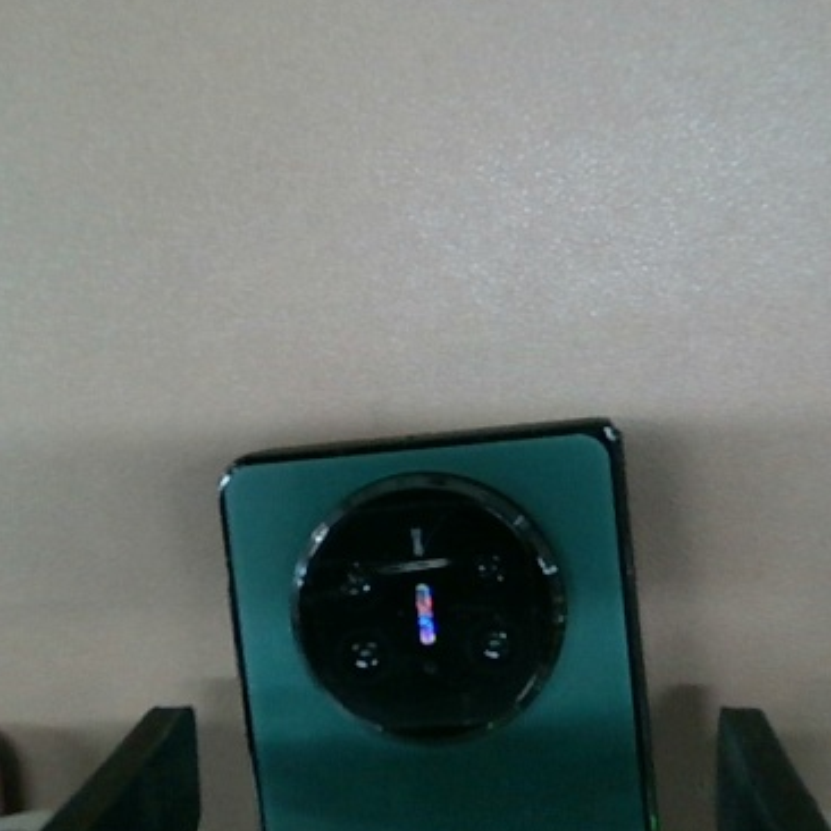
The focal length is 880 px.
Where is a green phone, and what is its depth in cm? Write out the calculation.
Pixel: (439, 695)
Edges: (246, 710), (641, 672)
Span in the image = √((641 - 246)² + (710 - 672)²) = 397 px
Actual span ≈ 6.9 cm
Distance from the camera = focal length × actual span / span in the image = 880 × 6.9 / 397 = 15.3 cm
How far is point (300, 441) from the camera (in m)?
0.16
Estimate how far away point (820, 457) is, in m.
0.16
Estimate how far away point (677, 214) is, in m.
0.16
